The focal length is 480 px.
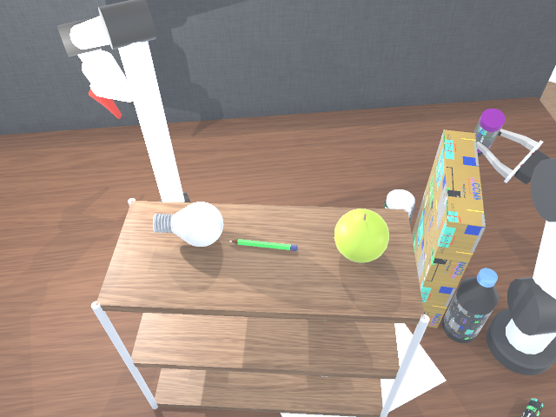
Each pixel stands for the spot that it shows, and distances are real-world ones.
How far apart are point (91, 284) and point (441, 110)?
1.036m

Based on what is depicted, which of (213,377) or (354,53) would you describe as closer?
(213,377)

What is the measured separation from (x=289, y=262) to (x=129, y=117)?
35.40 inches

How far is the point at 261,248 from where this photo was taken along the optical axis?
2.103 ft

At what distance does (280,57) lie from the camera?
1.250 m

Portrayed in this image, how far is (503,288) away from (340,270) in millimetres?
547

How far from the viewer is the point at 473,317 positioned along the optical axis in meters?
0.846

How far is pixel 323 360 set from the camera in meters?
0.711

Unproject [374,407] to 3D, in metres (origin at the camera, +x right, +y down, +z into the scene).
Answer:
(0.166, 0.341, 0.829)

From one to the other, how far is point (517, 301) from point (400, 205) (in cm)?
27.0

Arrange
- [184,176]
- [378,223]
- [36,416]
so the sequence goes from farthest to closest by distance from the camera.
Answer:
1. [184,176]
2. [36,416]
3. [378,223]

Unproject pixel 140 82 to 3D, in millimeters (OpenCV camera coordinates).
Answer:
(-197, -181, 692)

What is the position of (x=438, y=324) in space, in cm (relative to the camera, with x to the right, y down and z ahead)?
(30.7, 22.2, 92.8)

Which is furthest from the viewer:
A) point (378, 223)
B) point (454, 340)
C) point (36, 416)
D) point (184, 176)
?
point (184, 176)

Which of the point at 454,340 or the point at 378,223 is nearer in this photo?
the point at 378,223

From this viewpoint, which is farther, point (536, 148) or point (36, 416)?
point (536, 148)

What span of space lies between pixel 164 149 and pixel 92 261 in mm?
401

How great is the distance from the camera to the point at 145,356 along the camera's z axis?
721 mm

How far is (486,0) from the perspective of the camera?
46.63 inches

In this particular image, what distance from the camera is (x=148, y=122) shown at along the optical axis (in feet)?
2.456

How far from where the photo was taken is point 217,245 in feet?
2.120

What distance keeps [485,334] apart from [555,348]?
11.8 cm

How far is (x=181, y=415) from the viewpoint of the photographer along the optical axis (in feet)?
2.755
